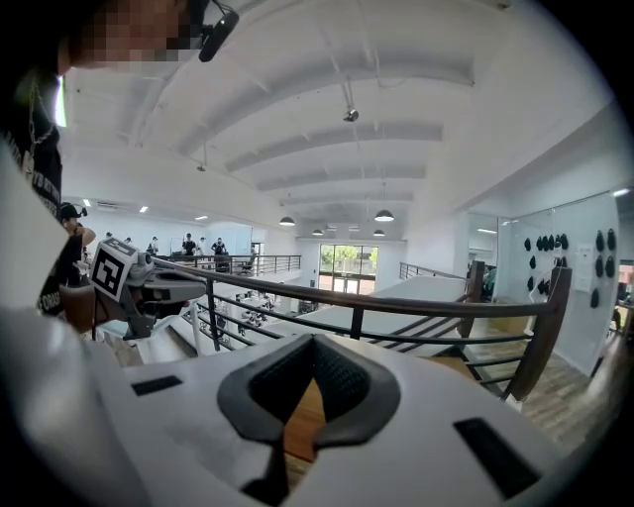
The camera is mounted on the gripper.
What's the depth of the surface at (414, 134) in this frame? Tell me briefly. That's 2.14 meters.
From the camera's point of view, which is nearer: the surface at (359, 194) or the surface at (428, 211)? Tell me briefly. The surface at (428, 211) is in front.
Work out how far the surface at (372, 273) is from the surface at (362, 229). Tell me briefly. roughly 1.97 meters
